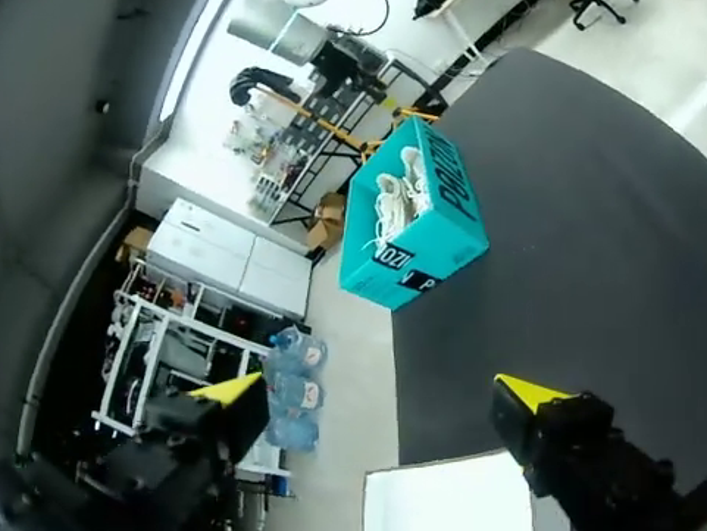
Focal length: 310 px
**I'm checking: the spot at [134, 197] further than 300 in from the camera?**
No

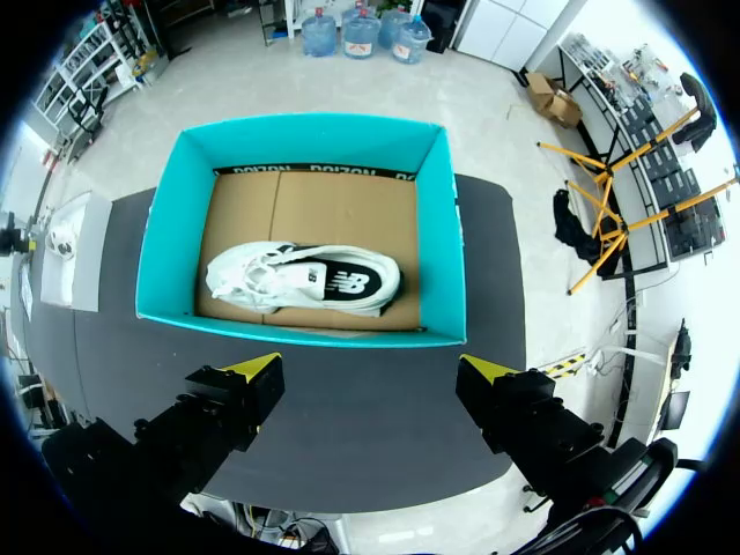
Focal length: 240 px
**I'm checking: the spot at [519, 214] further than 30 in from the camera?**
Yes

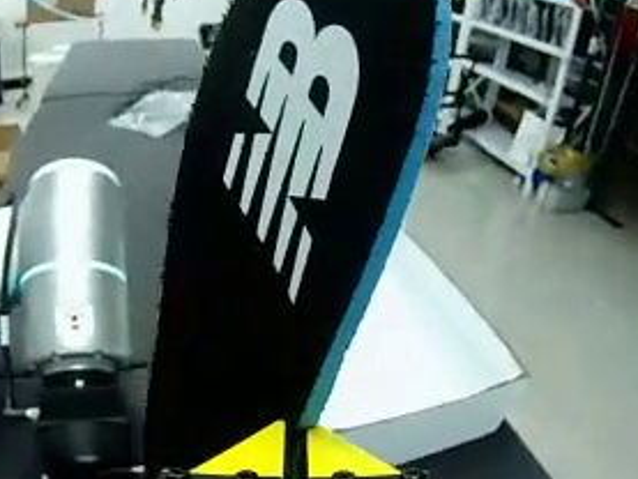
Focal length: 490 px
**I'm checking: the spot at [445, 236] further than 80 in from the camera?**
Yes

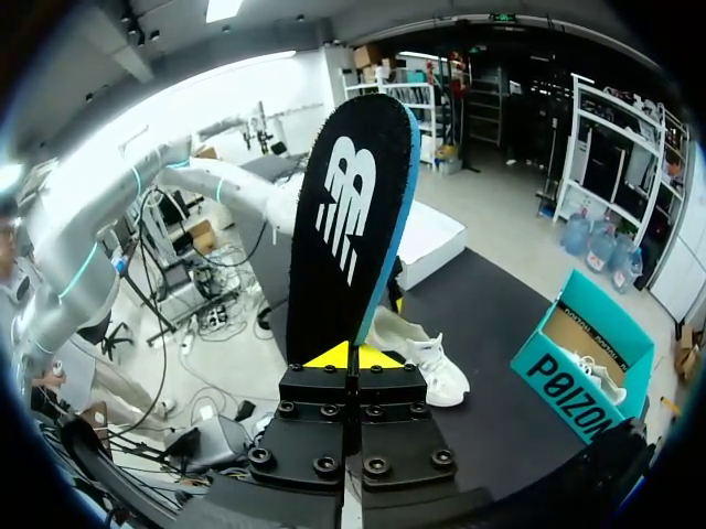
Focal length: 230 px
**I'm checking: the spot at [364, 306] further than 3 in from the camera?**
Yes

